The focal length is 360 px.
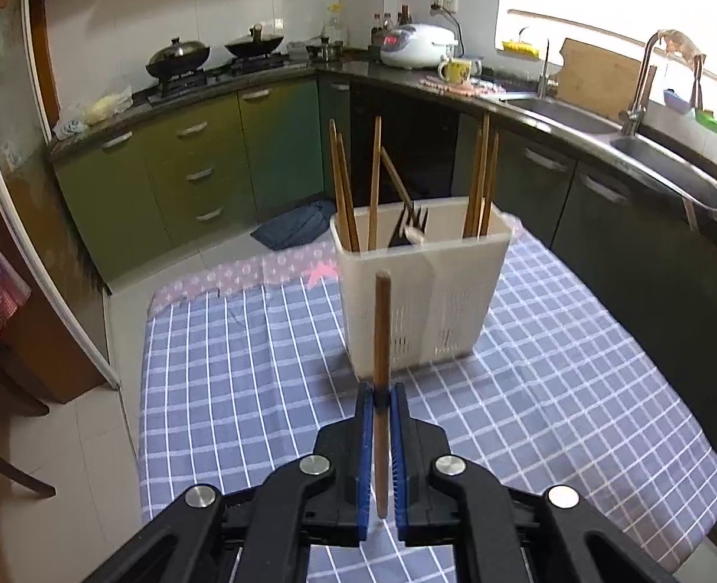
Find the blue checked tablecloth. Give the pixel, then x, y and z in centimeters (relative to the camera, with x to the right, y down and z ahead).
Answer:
(241, 368), at (-12.8, 8.3, 37.6)

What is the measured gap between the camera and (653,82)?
0.771 m

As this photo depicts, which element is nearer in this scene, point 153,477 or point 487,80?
point 153,477

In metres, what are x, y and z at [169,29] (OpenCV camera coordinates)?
(-1.013, -1.377, 1.341)

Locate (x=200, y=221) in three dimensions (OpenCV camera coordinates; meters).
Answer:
(-0.776, -0.347, 1.648)

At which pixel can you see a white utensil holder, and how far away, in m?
(422,297), 0.298 m

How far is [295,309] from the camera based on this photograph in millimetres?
438

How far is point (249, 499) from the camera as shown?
0.069 m

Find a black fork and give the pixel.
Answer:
[409, 219]

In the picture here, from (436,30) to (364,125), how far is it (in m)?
0.560

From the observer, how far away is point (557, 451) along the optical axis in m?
0.288

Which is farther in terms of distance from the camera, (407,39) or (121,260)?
(121,260)

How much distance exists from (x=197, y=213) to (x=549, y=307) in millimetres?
1618

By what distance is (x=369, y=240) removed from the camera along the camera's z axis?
31.0 cm

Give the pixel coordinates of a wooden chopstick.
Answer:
[381,344]

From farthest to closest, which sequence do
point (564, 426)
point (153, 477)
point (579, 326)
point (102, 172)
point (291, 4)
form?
point (291, 4) → point (102, 172) → point (579, 326) → point (564, 426) → point (153, 477)

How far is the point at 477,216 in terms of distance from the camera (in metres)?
0.314

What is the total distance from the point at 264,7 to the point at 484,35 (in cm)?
122.5

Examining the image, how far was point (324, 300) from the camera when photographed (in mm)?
448

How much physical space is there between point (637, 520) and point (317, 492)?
354 mm

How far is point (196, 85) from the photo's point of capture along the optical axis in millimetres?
1365
